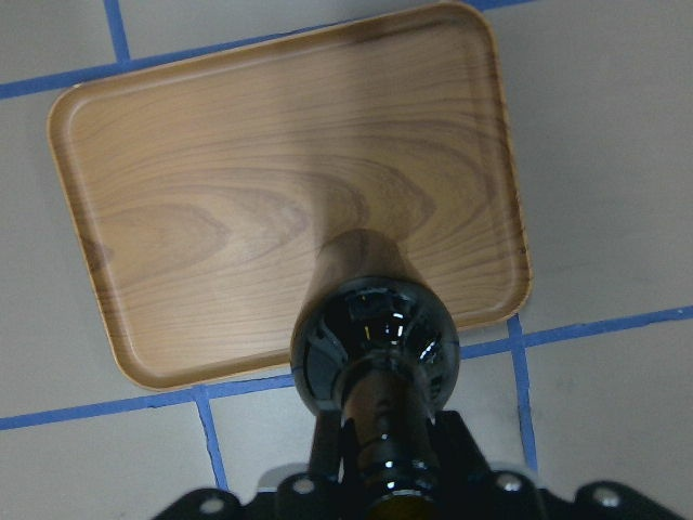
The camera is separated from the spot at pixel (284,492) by 11 centimetres.
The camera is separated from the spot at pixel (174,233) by 36 centimetres.
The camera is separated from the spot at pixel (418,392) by 17 centimetres.
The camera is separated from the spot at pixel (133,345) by 37 centimetres.
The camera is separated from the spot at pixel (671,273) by 37 centimetres.
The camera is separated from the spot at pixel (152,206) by 36 centimetres.
